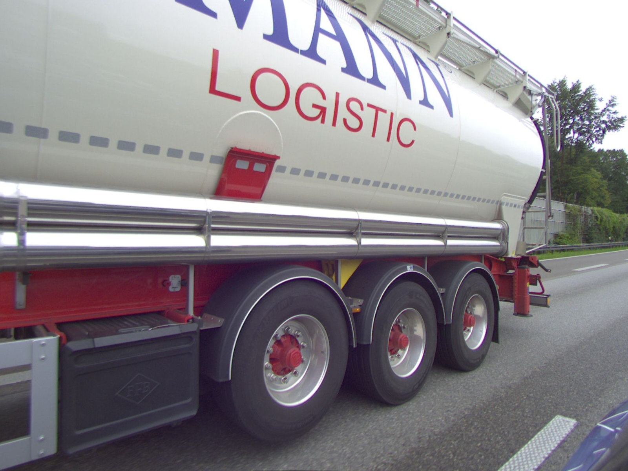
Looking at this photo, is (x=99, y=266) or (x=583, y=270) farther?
(x=583, y=270)

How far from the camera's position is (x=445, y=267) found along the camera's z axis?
14.7 feet

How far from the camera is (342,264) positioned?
3.67m

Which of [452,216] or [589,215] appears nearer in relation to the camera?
[452,216]

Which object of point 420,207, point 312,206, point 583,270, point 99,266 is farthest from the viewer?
point 583,270

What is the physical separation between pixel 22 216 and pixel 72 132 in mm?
538

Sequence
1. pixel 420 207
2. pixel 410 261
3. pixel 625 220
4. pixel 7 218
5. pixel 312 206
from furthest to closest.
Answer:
pixel 625 220, pixel 410 261, pixel 420 207, pixel 312 206, pixel 7 218

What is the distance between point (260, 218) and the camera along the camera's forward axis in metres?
2.45

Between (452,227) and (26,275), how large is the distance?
12.0 ft

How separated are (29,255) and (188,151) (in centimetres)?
100

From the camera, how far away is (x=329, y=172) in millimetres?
2866

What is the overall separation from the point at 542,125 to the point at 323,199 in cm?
439

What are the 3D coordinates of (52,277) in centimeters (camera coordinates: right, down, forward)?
(-143, 22, 207)

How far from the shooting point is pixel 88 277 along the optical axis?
7.16 feet

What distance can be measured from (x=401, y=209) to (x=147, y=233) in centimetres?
256

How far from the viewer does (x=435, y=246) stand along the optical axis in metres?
3.84

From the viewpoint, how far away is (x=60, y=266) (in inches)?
82.3

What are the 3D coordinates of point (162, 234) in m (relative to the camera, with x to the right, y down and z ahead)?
(-1.56, -0.01, 3.93)

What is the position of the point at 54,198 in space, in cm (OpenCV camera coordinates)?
(-133, -18, 194)

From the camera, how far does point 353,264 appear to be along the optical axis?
145 inches

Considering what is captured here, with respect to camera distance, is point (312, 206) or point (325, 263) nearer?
point (312, 206)

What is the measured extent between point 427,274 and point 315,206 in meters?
1.74

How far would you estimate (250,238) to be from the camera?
2.38m
